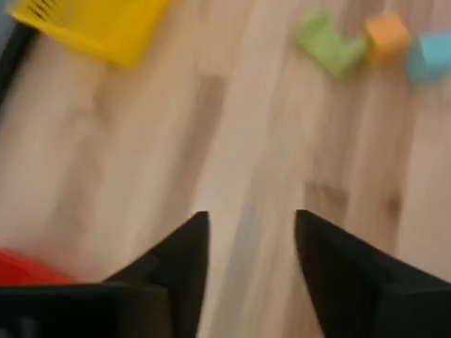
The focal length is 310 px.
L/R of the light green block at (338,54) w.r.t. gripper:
right
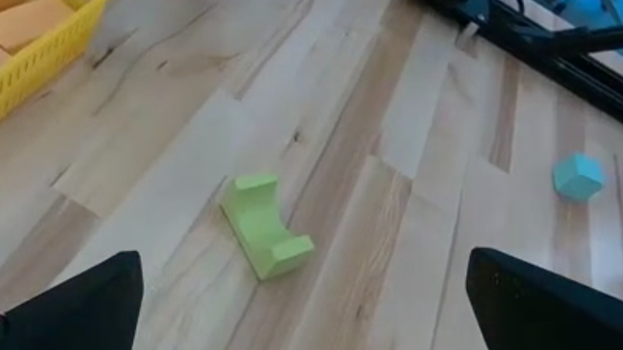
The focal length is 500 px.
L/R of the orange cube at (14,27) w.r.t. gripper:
left
